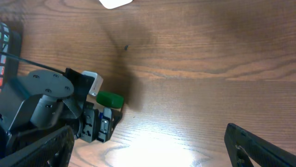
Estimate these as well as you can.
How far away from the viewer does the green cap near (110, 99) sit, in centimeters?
35.0 cm
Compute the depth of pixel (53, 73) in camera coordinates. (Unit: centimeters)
21.0 cm
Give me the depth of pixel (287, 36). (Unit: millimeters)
315 mm
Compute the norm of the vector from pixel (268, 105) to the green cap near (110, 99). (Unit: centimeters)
34.6 cm
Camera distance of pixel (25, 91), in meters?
0.163 m
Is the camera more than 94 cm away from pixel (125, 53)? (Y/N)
N
